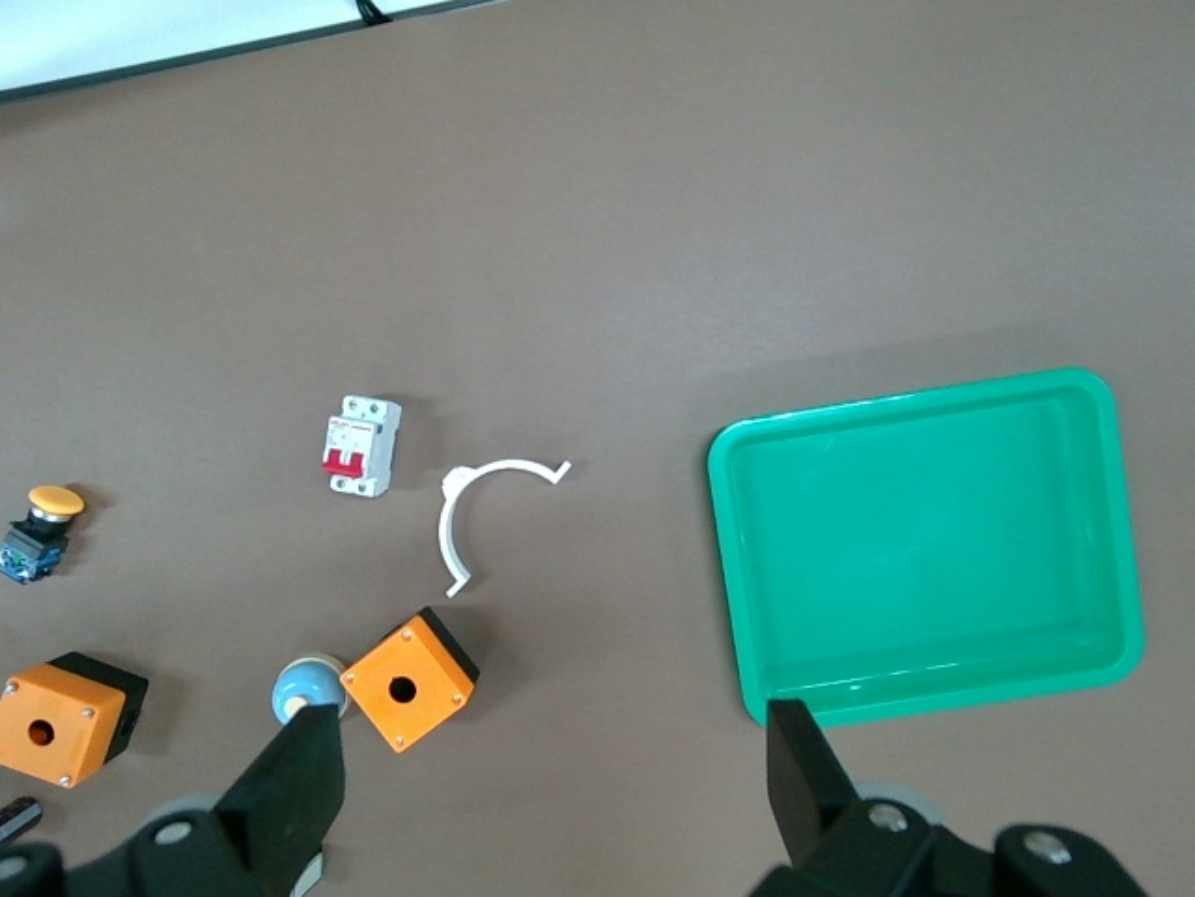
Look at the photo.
Question: Tell me the x, y and z of the white curved clip as seen from the camera, in cm, with x right, y down, z forward.
Answer: (-12.1, 2.2, 61.0)

